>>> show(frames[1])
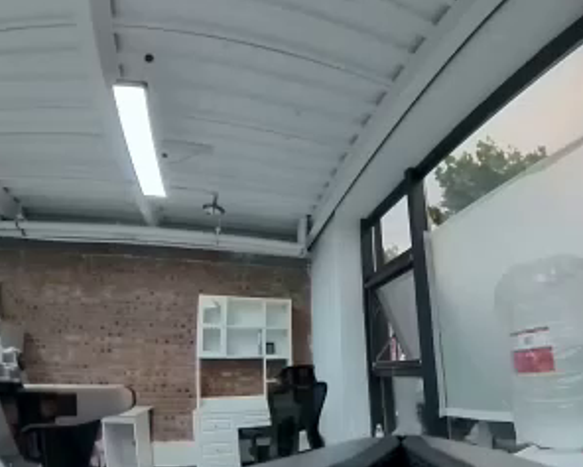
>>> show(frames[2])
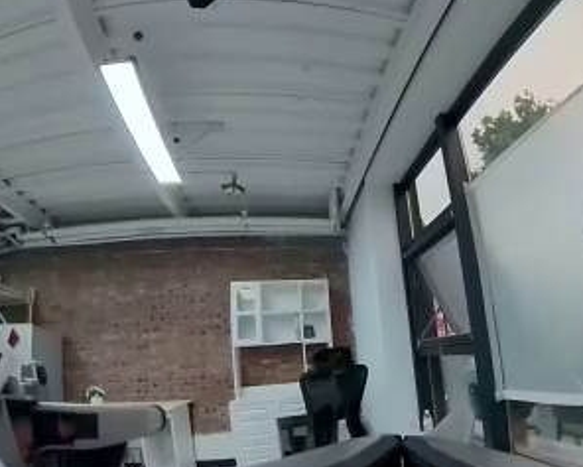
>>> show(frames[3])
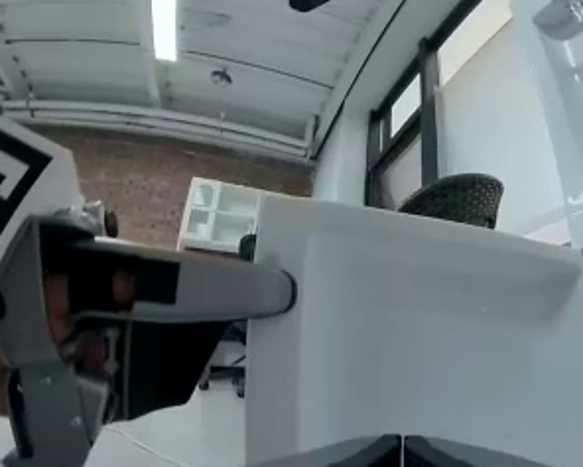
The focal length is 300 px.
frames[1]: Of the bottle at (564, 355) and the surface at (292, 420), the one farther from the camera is the surface at (292, 420).
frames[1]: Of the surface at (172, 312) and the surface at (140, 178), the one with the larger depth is the surface at (172, 312).
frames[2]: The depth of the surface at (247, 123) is 2.50 m.
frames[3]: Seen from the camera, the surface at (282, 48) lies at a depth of 2.78 m.
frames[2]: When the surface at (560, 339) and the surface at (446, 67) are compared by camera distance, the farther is the surface at (446, 67).
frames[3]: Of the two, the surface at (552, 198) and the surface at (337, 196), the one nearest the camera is the surface at (552, 198).
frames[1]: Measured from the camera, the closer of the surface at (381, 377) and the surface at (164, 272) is the surface at (381, 377).
